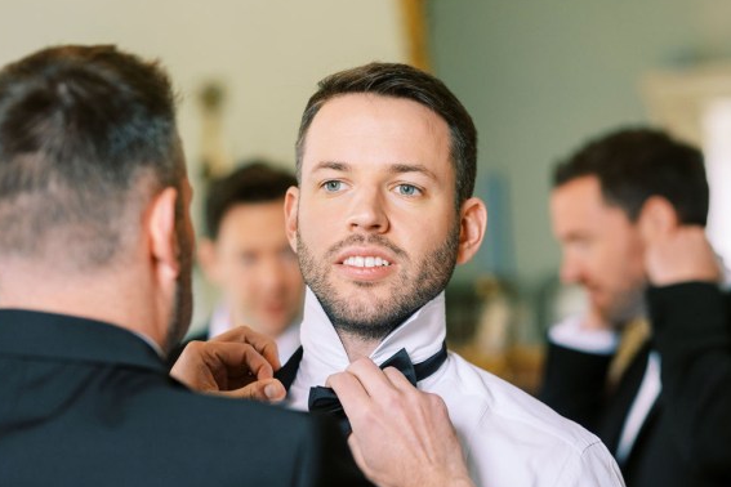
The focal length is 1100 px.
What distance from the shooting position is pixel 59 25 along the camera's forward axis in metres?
2.83

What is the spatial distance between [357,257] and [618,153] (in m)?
1.48

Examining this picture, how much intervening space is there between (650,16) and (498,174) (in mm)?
1321

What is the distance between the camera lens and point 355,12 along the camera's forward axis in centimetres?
365

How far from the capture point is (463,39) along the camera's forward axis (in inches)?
245

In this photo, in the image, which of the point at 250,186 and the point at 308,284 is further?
the point at 250,186

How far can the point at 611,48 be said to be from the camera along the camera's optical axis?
6.45 m

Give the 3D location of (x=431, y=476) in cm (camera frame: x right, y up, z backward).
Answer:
(7, -24, -112)

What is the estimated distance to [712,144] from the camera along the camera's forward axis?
6.58 metres

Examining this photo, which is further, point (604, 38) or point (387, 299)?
point (604, 38)

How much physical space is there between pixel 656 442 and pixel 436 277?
39.9 inches

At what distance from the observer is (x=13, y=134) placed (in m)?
0.94

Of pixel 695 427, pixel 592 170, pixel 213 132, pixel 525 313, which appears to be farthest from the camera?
pixel 525 313

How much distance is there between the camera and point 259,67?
11.2 feet

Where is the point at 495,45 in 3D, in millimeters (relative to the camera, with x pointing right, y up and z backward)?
(756, 1148, -6390)

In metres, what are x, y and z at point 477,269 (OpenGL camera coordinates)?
(0.62, -0.15, -6.12)

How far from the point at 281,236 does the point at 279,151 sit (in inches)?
28.4

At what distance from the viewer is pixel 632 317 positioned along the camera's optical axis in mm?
2559

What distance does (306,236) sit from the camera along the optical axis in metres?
1.29

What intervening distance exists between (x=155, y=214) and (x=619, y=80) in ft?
19.0

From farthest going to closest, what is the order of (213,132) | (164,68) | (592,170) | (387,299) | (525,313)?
(525,313) → (213,132) → (592,170) → (387,299) → (164,68)

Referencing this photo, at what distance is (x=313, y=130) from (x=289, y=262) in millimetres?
1427
